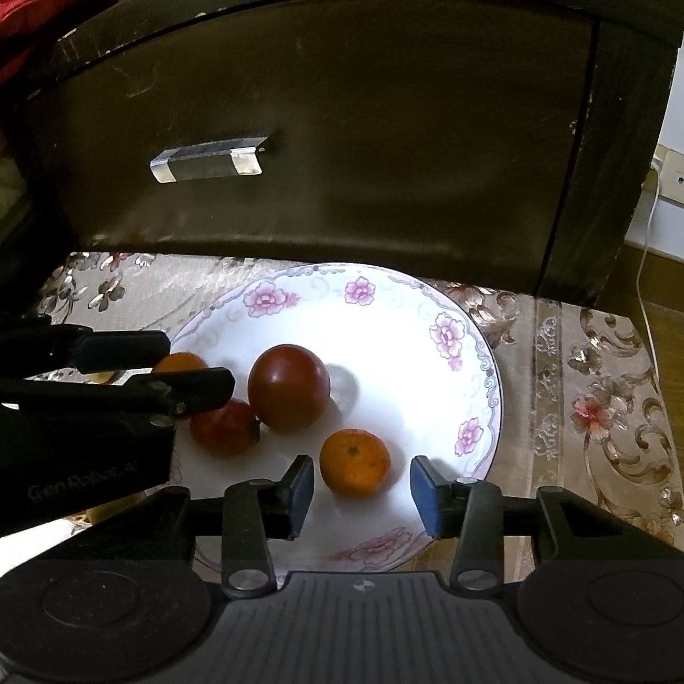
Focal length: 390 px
Prompt: Tell me the width of the large dark tomato at column 289, row 385 in the real world. Measure in inches. Leave out the unit.
Response: 1.5

